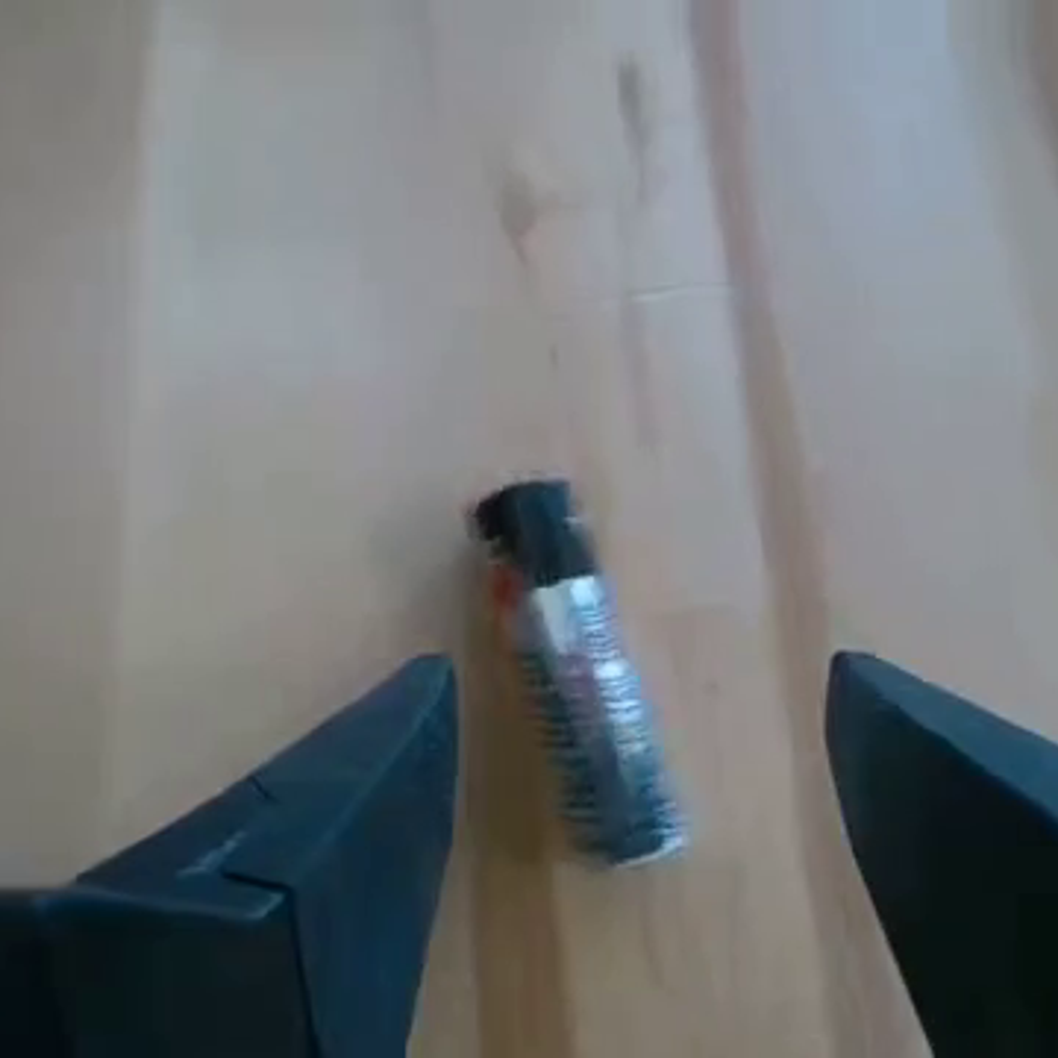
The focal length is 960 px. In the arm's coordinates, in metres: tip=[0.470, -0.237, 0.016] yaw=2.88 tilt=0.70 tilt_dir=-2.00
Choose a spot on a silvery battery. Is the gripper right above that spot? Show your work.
Silvery battery: at (621, 812)
Going straight down, the gripper lands at: (644, 698)
Offset right in the image ≈ -0.003 m
Offset up in the image ≈ -0.013 m
Image right, in the arm's axes = (cos(yaw), sin(yaw)) = (cos(2.88), sin(2.88)) = (-0.966, 0.259)
Image up, in the arm's axes = (-sin(yaw), cos(yaw)) = (-0.259, -0.966)
Move = offset right · image right + offset up · image up = -0.003 · (-0.966, 0.259) + (-0.013) · (-0.259, -0.966) = (0.006, 0.012) m
Target = tip + move = (0.470, -0.237) + (0.006, 0.012) = (0.476, -0.225) m
Length of the move = √(0.006² + 0.012²) = 0.013 m
Lined up (within 0.02 m)? 0.013 < 0.02, so yes
